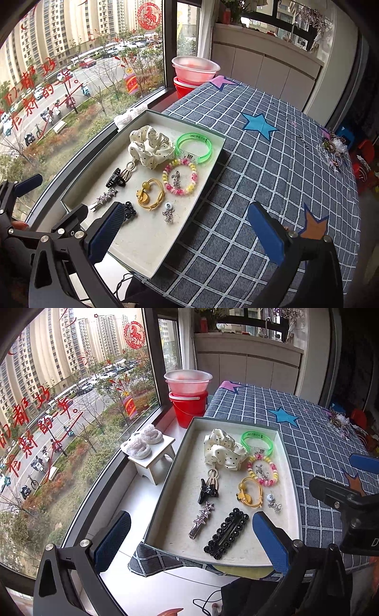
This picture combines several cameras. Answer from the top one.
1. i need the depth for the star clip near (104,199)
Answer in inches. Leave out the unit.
9.0
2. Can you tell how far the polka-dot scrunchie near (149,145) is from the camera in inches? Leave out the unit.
11.3
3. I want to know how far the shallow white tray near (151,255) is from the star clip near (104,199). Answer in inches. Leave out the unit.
5.1
